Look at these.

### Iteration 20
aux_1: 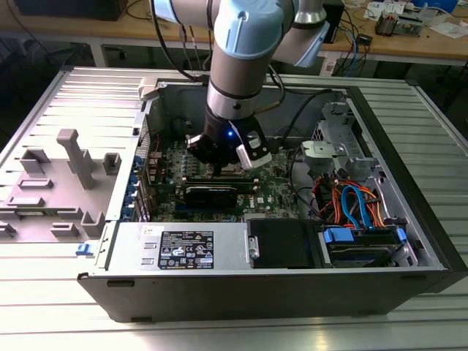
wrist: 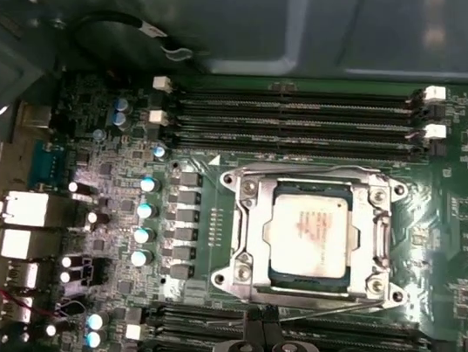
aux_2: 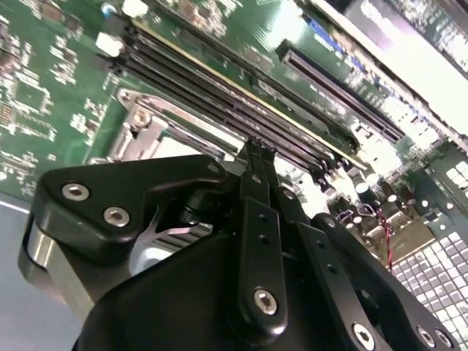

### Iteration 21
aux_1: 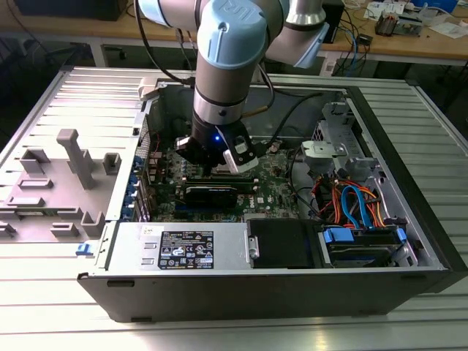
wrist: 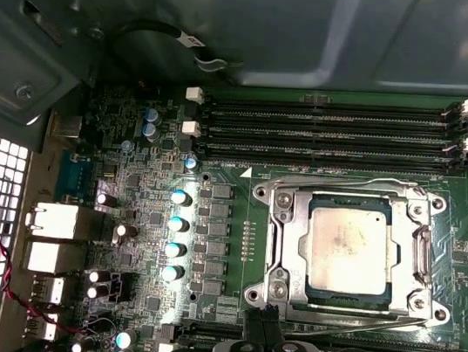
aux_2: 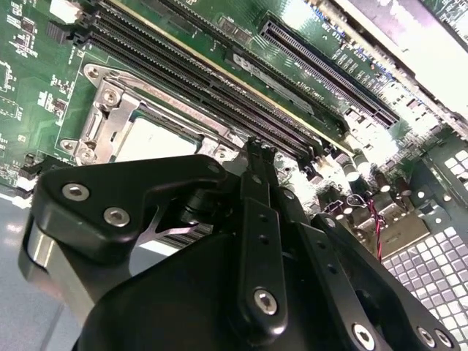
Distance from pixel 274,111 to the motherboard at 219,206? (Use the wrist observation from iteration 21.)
The estimated distance from pixel 274,111 to the motherboard at 219,206 is 2.5 in.
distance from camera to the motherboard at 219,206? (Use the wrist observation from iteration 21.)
From the look of it, the motherboard at 219,206 is 7.4 in from the camera.
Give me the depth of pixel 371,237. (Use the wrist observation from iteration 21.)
From the look of it, pixel 371,237 is 6.9 in from the camera.
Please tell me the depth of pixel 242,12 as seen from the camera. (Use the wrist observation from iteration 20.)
The depth of pixel 242,12 is 6.2 in.
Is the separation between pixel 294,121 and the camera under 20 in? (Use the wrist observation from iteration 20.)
yep
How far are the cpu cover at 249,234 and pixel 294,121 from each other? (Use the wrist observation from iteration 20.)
As the crow flies, the cpu cover at 249,234 to pixel 294,121 is 2.7 in.
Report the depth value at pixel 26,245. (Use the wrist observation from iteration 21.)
Pixel 26,245 appears at a camera distance of 6.8 in.
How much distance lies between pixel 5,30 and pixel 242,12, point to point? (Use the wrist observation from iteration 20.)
The straight-line distance between pixel 5,30 and pixel 242,12 is 4.0 in.
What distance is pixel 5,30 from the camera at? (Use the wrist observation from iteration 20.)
Pixel 5,30 lies at roughly 5.6 in from the camera.
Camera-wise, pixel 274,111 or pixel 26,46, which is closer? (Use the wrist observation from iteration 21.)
Weighing pixel 274,111 against pixel 26,46 for camera distance, the nearer is pixel 26,46.
